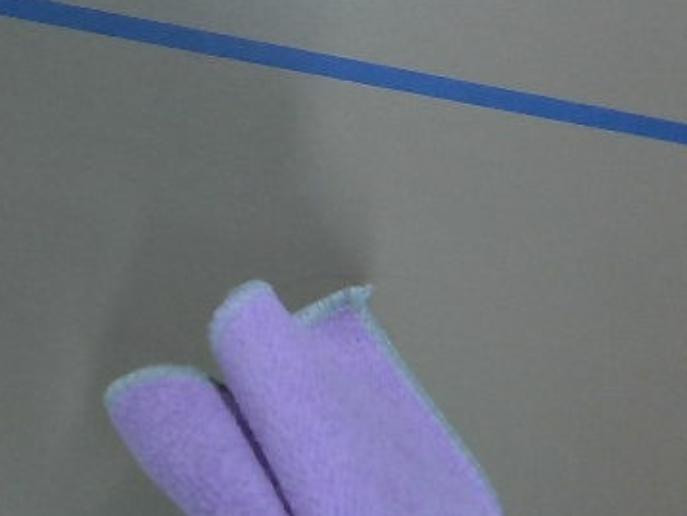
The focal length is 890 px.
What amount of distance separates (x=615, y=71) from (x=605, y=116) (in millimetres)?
21

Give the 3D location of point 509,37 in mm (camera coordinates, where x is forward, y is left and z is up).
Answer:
(410, -76, 101)

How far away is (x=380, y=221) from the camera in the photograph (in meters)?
0.398

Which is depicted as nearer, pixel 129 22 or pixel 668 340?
pixel 129 22

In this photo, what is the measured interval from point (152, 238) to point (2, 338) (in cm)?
7.5

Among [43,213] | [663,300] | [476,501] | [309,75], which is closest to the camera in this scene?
[476,501]

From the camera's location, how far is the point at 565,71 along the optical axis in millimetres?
416

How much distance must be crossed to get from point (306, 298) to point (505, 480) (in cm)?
12.4

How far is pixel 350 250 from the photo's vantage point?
1.297 ft

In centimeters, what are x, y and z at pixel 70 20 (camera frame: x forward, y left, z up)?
(37.0, 11.7, 10.2)

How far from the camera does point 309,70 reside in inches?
15.41

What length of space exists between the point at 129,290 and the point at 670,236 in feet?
0.822

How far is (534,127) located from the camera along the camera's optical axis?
413mm

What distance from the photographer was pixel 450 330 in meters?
0.405

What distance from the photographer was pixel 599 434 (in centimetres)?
42.0

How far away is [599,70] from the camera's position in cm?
41.9

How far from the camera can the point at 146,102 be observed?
37.7 centimetres

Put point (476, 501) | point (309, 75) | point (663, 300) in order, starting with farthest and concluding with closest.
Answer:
point (663, 300), point (309, 75), point (476, 501)

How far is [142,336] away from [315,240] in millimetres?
86

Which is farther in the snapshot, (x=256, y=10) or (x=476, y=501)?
(x=256, y=10)

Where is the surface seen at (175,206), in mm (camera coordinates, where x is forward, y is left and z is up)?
(380, 73, 22)

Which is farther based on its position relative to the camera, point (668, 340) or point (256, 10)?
point (668, 340)

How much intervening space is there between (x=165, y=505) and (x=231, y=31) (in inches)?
8.15
